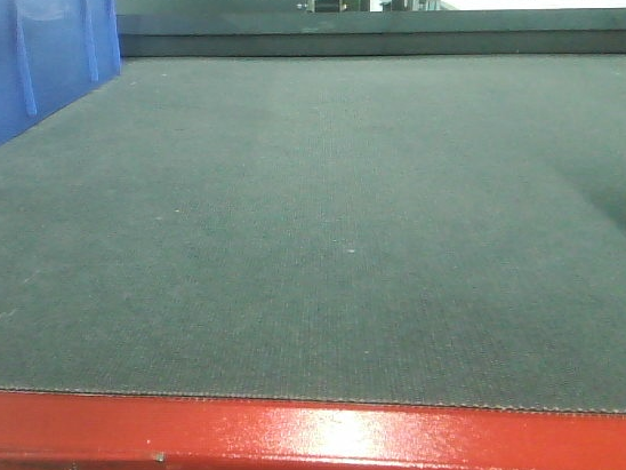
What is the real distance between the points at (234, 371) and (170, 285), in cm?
9.9
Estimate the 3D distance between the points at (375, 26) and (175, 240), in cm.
76.2
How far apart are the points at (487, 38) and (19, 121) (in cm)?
80.8
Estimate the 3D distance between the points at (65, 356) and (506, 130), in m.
0.548
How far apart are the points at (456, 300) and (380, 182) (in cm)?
19.8
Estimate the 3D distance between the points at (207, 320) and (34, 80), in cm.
49.3
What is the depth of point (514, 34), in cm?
101.8
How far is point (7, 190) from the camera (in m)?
0.509
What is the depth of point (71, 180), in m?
0.528
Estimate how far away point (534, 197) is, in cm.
47.6
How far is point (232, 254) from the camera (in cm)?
39.5
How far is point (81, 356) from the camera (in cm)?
29.4
